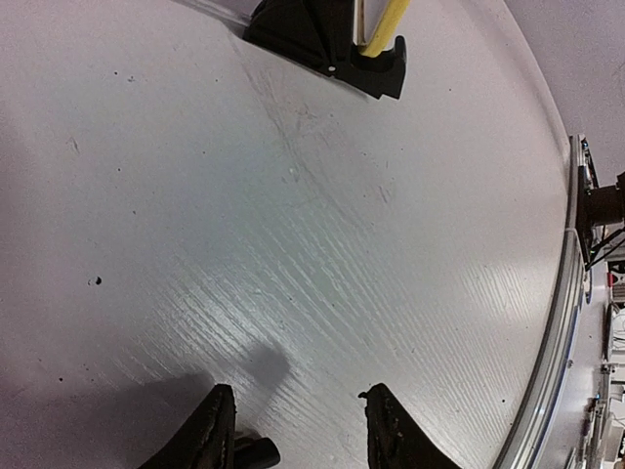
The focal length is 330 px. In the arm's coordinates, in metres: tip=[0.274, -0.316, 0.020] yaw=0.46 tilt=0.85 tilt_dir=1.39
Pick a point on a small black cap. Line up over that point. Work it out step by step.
Small black cap: pixel (256, 451)
Going straight down, the gripper lands at: (276, 384)
Error right in the picture ≈ -0.011 m
Error up in the picture ≈ -0.024 m
Picture right, in the arm's axes = (cos(yaw), sin(yaw)) = (cos(0.46), sin(0.46)) = (0.896, 0.444)
Picture up, in the arm's axes = (-sin(yaw), cos(yaw)) = (-0.444, 0.896)
Move = error right × picture right + error up × picture up = -0.011 × (0.896, 0.444) + (-0.024) × (-0.444, 0.896) = (0.001, -0.026) m
Goal = tip + move = (0.274, -0.316) + (0.001, -0.026) = (0.275, -0.342) m
Length of the move = √(0.001² + (-0.026)²) = 0.026 m
Lined up already (within 0.02 m)? 0.026 ≥ 0.02, so no
